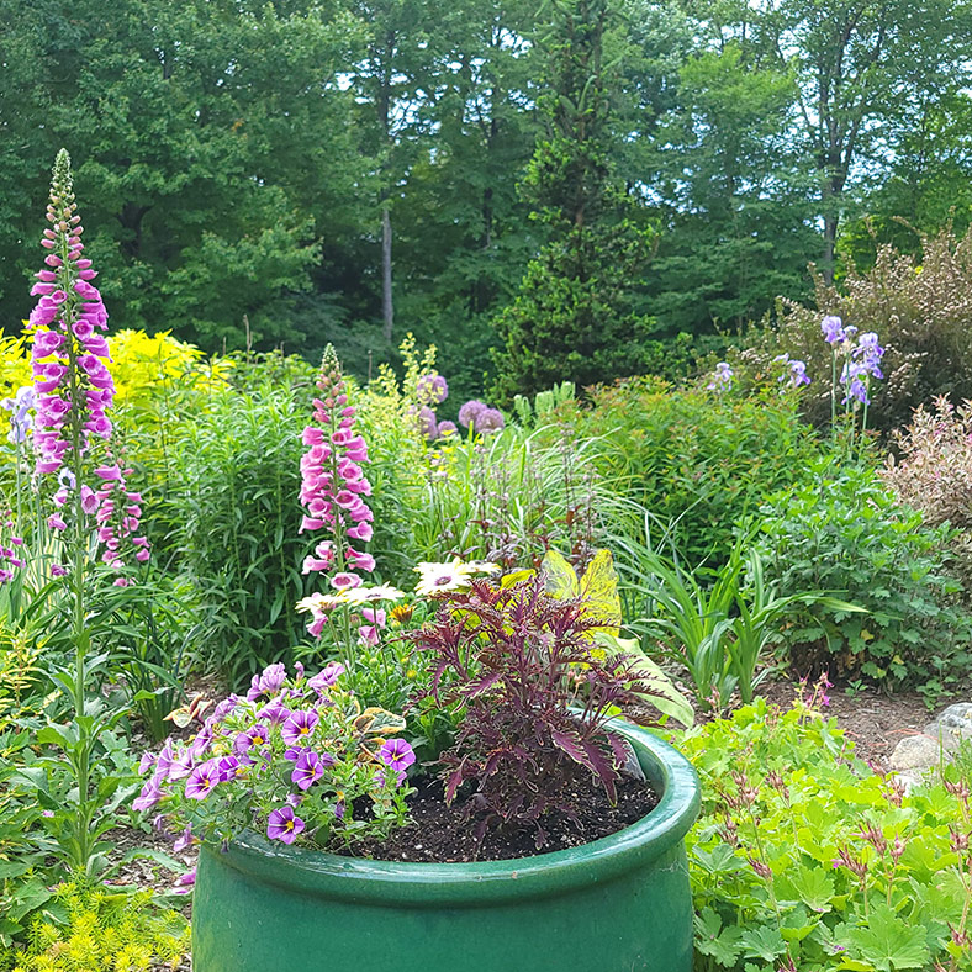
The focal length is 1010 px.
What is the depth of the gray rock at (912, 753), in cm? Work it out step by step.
Edge pixels: (888, 759), (942, 752)
Physical span ≈ 17.5 cm
Span in pixels = √((942 - 888)² + (759 - 752)²) = 54 px
Depth = focal length · physical span / span in pixels = 1010 · 17.5 / 54 = 327.3 cm
